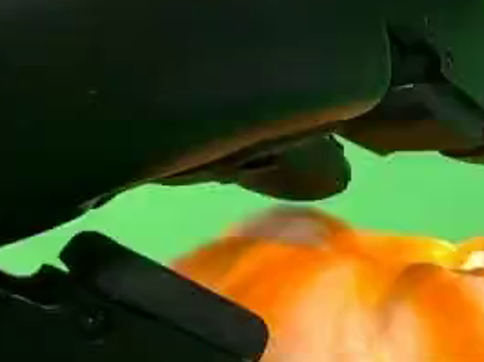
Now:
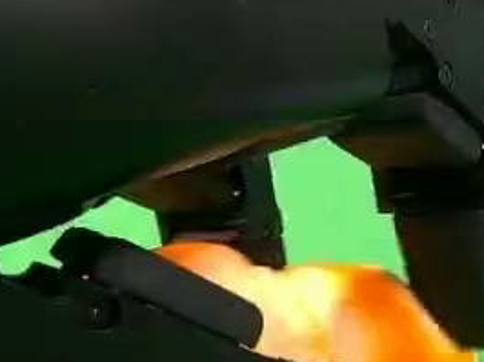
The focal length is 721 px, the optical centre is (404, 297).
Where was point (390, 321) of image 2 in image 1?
moved
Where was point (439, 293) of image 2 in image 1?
moved
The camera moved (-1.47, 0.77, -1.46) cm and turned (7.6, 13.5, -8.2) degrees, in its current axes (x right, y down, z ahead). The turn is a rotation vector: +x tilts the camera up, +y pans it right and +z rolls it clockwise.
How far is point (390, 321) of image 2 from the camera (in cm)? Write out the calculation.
Match in image 1: it moved, so can't triangulate
Estimated depth: about 15.8 cm
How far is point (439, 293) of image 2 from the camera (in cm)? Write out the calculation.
Match in image 1: it moved, so can't triangulate
Estimated depth: about 16.1 cm
